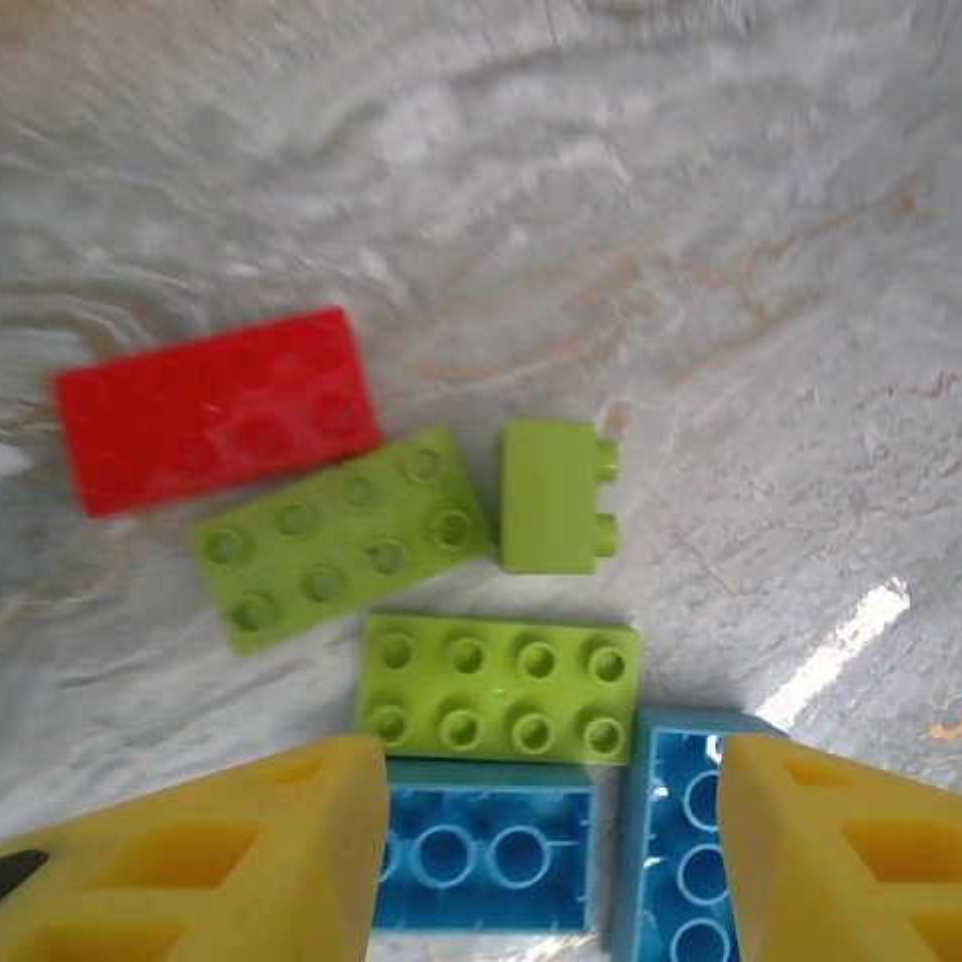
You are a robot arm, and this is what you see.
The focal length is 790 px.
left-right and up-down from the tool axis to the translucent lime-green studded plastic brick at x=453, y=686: 2 cm left, 5 cm down
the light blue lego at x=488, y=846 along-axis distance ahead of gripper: 5 cm
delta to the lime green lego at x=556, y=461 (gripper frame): 0 cm right, 0 cm up, 8 cm forward
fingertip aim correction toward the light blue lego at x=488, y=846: 1 cm left, 7 cm down
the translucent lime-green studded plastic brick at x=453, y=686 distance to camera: 18 cm
